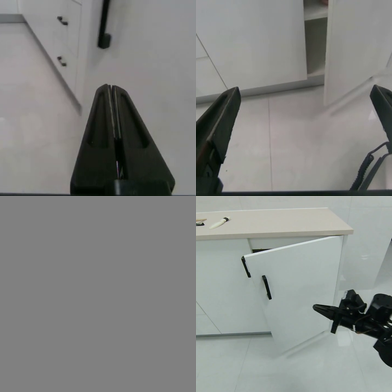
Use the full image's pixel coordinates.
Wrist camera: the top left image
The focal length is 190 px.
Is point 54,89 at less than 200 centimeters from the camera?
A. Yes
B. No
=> A. Yes
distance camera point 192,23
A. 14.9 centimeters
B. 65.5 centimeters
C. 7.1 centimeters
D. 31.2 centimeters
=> D. 31.2 centimeters
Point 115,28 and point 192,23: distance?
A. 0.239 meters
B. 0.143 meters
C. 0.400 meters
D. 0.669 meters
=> A. 0.239 meters
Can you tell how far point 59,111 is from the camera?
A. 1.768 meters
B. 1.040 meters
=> B. 1.040 meters
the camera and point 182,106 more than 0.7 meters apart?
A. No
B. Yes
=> A. No
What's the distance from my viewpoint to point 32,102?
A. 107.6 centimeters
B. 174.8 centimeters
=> A. 107.6 centimeters
